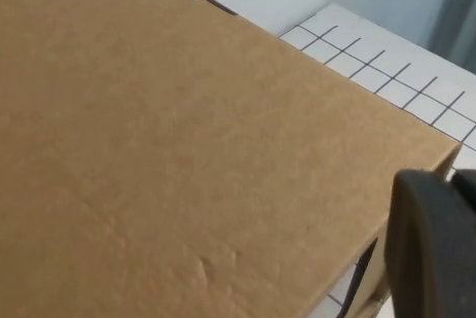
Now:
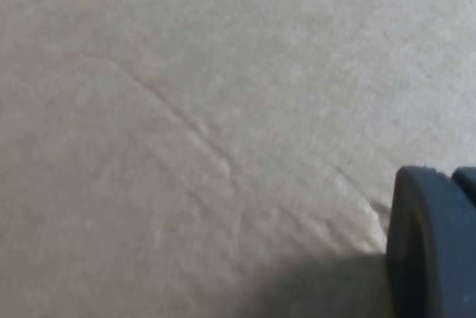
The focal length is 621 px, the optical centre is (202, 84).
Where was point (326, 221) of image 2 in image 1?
[175, 262]
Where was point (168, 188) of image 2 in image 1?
[94, 249]
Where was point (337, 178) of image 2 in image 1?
[184, 241]
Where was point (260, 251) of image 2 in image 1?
[139, 278]
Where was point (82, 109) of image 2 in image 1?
[51, 211]
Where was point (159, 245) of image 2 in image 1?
[88, 277]
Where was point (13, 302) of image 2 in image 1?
[15, 304]
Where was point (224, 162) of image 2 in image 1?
[125, 235]
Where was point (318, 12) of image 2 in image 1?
[186, 152]
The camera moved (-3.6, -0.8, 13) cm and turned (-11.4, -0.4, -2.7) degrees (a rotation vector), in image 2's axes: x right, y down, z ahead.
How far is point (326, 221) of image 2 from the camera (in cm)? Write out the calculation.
Match in image 1: (175, 262)
Lens distortion: small
With the camera's turn undone = (175, 262) rotated by (11.4, 0.4, 2.7) degrees = (175, 133)
Parallax in x = 175 − 326 = -151 px
Pixels from centre = 175 − 202 = -27 px
Depth = (focal length × move right − pixels from centre × move ahead) ÷ parallax = (621 × (-3.6) − (-27) × 13) ÷ (-151) = (-2235.6 − (-351)) ÷ (-151) = -1884.6 ÷ (-151) = 12.5 cm
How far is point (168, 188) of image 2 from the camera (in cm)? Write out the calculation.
Match in image 1: (94, 249)
Lens distortion: small
With the camera's turn undone = (94, 249) rotated by (11.4, 0.4, 2.7) degrees = (97, 117)
Parallax in x = 97 − 168 = -71 px
Pixels from centre = 97 − 202 = -105 px
Depth = (focal length × move right − pixels from centre × move ahead) ÷ parallax = (621 × (-3.6) − (-105) × 13) ÷ (-71) = (-2235.6 − (-1365)) ÷ (-71) = -870.6 ÷ (-71) = 12.3 cm
